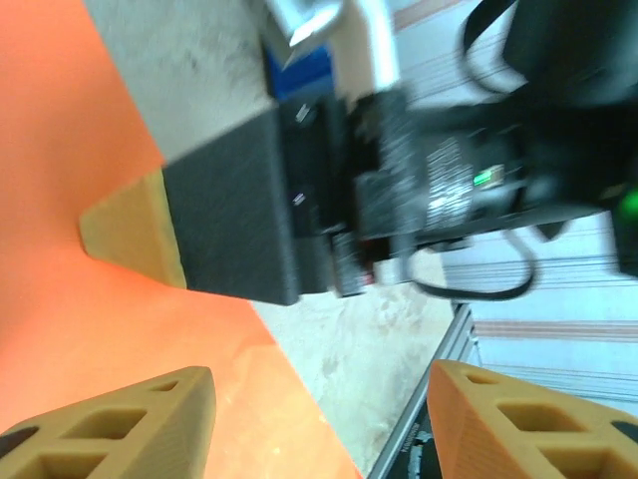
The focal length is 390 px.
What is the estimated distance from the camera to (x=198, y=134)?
0.813 feet

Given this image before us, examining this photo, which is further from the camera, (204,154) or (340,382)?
(340,382)

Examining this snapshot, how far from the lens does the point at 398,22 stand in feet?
1.88

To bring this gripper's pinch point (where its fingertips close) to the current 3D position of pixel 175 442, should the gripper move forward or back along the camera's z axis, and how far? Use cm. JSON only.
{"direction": "back", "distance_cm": 2.2}

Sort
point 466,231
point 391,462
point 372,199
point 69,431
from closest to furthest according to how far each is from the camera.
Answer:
1. point 69,431
2. point 372,199
3. point 466,231
4. point 391,462

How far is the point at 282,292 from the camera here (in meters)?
0.12

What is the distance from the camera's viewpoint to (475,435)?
0.222ft

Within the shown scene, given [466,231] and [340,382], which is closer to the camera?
[466,231]

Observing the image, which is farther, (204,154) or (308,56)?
(308,56)

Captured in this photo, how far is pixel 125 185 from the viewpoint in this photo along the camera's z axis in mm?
140

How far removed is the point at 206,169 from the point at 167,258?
28mm

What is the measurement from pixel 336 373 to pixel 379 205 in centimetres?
26.3

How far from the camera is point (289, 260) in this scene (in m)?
0.12

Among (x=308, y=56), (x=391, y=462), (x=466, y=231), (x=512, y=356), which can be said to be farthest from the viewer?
(x=512, y=356)

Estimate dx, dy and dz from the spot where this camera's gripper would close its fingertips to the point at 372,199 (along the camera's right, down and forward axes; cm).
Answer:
(1.5, -4.5, 1.6)

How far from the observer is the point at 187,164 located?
10.7 cm

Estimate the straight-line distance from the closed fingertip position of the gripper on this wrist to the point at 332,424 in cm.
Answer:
26.5

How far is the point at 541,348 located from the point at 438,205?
24.89 inches

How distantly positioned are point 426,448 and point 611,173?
0.36 m

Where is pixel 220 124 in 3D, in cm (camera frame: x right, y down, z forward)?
(-6.4, -7.7, 26.4)

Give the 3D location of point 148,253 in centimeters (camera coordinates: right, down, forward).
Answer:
(-4.9, 0.5, 11.4)

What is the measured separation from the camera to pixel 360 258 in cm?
13.1

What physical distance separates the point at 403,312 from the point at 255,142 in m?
0.39

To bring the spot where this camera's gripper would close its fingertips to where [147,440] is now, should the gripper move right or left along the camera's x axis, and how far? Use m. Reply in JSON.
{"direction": "left", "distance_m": 0.027}

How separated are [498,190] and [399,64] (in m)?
0.52

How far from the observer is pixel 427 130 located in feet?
0.45

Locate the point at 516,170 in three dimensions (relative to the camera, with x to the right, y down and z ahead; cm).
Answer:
(7.6, -2.5, 14.4)
